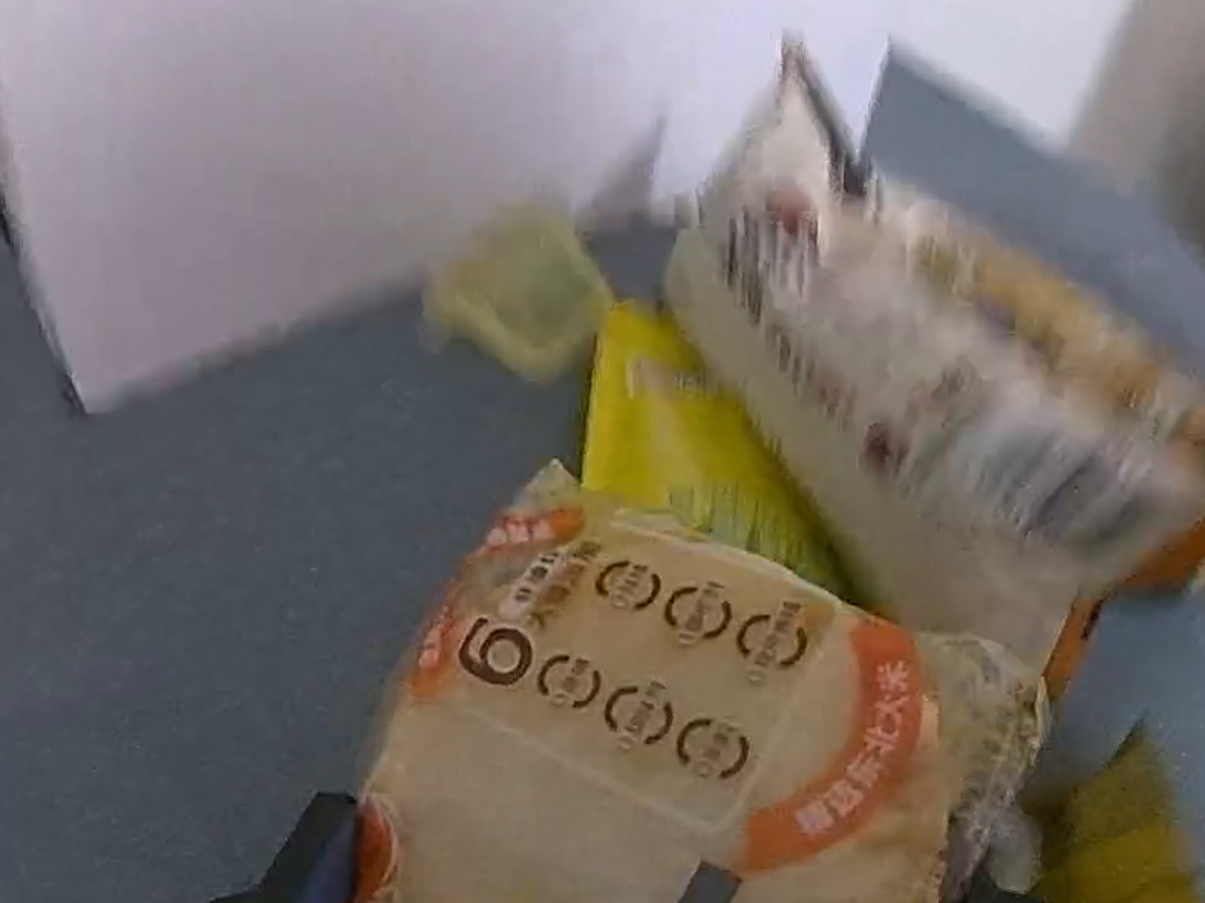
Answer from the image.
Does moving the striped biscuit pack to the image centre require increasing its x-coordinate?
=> no
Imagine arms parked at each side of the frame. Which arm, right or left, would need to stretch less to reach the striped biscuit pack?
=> right
